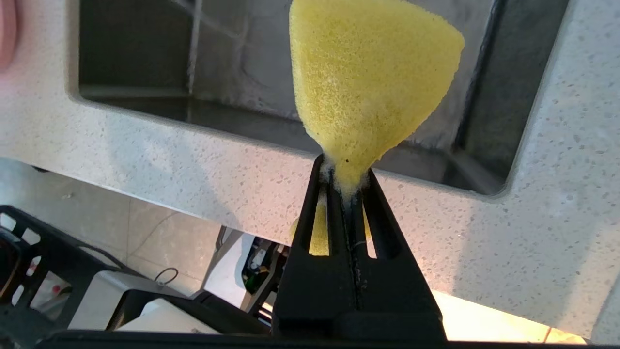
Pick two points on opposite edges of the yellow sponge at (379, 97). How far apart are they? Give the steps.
Real size ~ 4.7 cm
Endpoints: (295, 97), (442, 97)
Apparent size = 442 - 295 = 147 px
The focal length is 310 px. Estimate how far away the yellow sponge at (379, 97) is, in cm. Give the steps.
Depth = focal length * real size / apparent size = 310 * 4.7 / 147 = 9.9 cm
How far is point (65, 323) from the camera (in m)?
0.447
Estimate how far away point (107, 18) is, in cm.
40.8
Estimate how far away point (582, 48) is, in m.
0.240
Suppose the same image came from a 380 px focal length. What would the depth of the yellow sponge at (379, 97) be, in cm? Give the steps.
Depth = focal length * real size / apparent size = 380 * 4.7 / 147 = 12.1 cm
